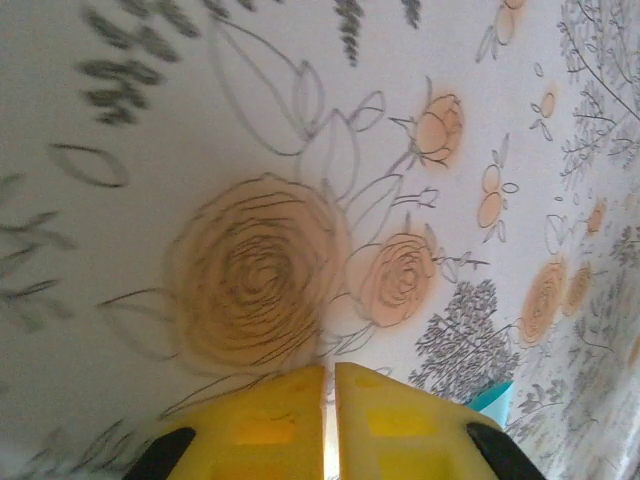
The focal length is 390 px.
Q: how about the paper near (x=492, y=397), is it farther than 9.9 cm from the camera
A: yes
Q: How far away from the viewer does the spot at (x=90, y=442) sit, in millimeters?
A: 63
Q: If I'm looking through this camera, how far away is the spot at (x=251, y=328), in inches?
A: 3.0
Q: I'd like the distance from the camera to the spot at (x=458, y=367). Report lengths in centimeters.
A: 13.8
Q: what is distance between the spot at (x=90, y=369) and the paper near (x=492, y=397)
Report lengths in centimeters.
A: 15.0
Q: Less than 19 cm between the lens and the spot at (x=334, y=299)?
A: yes
